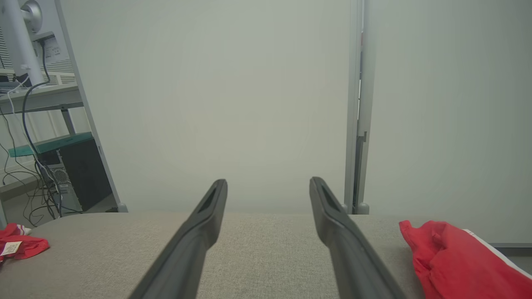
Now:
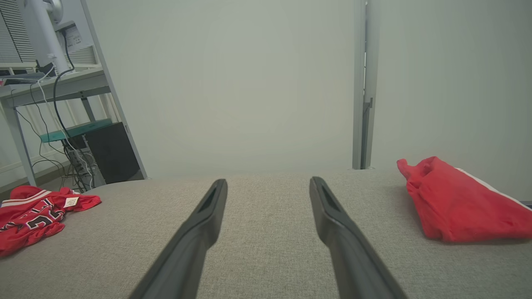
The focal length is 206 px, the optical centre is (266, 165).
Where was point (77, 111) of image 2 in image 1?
[59, 122]
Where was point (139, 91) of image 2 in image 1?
[115, 110]
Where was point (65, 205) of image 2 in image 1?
[4, 252]
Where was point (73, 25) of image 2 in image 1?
[52, 35]
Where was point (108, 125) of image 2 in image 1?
[87, 139]
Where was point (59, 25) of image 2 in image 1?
[37, 35]
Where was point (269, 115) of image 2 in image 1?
[256, 143]
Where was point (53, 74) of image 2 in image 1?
[29, 84]
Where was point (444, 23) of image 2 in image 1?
[442, 58]
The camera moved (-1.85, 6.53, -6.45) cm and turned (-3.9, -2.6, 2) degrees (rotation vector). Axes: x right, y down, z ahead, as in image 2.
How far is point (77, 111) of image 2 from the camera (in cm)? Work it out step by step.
Same point in image 1: (59, 122)
Lens distortion: too large to triangulate
Depth ≈ 241.1 cm
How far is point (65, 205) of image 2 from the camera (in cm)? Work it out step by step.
Same point in image 1: (4, 252)
Lens distortion: too large to triangulate
Depth ≈ 45.9 cm
